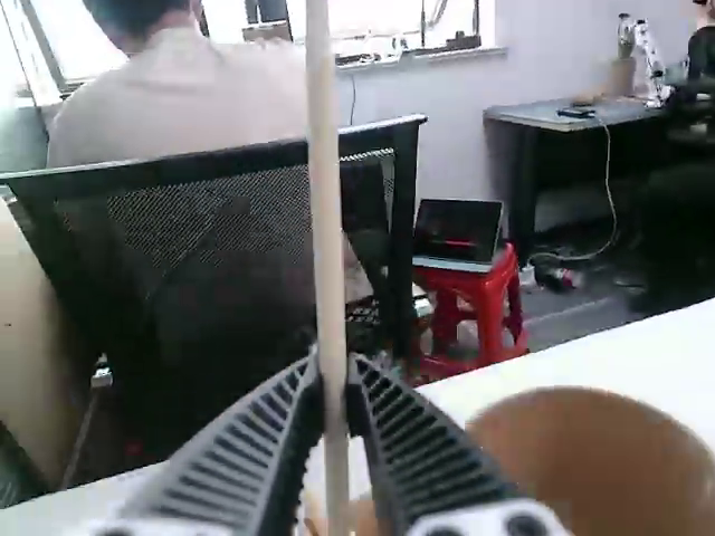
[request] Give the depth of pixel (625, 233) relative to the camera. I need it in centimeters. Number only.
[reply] 245.1
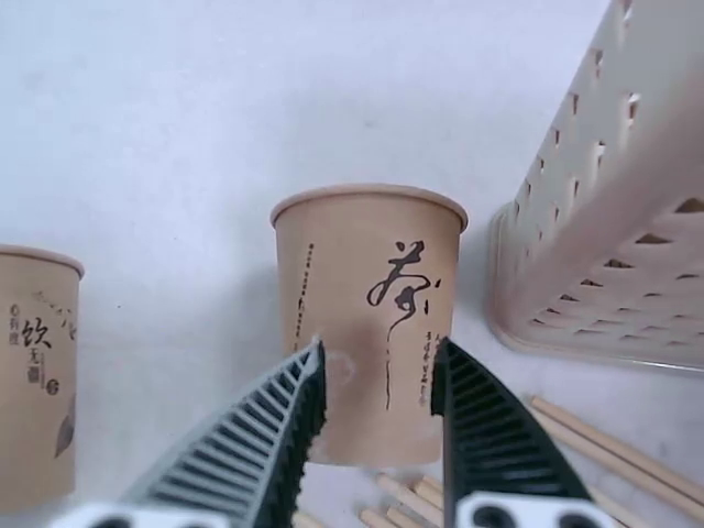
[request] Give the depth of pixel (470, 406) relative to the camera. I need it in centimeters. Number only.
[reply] 9.8
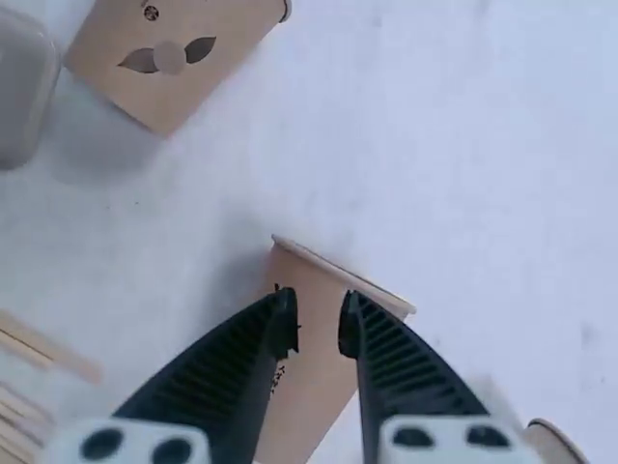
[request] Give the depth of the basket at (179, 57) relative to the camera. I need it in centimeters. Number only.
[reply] 17.7
